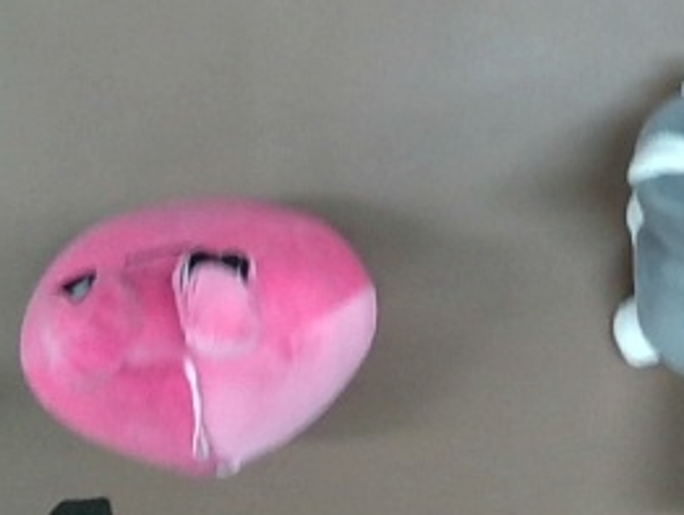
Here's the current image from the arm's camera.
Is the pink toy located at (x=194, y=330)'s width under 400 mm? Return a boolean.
true
